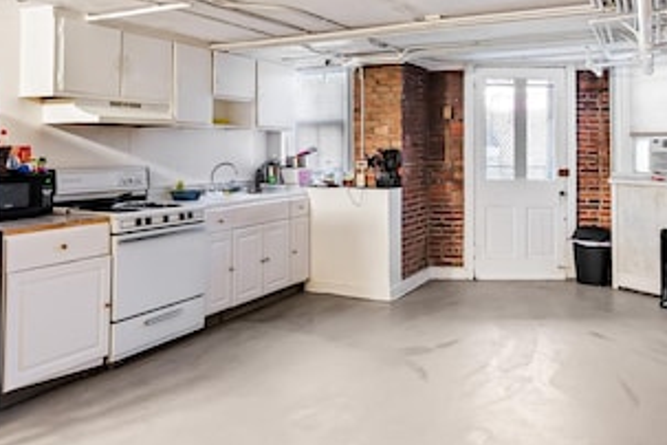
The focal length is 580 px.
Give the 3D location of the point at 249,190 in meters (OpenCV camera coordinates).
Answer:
(-0.83, -0.35, 5.90)

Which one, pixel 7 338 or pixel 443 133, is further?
pixel 443 133

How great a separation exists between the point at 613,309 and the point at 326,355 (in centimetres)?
257

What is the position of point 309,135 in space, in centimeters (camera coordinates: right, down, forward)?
(-25, -99, 641)

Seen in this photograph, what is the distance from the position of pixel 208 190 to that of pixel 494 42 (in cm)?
289

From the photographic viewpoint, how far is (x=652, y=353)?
385 cm

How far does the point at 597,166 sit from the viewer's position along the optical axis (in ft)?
18.9

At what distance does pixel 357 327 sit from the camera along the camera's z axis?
4.59 metres

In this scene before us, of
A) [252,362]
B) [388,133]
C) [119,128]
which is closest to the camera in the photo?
[252,362]

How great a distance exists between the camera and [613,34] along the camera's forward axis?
4.28 metres

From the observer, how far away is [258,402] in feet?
10.9

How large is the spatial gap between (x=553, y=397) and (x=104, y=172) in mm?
3494

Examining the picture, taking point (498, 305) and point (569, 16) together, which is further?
point (498, 305)

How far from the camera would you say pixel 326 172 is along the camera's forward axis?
6234 mm

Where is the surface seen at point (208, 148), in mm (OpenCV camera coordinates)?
(-1162, -718, 5477)

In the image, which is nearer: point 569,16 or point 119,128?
point 569,16

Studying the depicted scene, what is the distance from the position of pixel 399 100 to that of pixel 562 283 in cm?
248

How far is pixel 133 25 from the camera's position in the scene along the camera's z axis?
4.27 m

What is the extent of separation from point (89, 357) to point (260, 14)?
2.48 metres

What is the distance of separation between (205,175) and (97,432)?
2.85m

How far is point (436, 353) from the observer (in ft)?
13.0

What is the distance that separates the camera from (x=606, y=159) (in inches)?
226

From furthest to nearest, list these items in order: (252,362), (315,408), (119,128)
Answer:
(119,128)
(252,362)
(315,408)
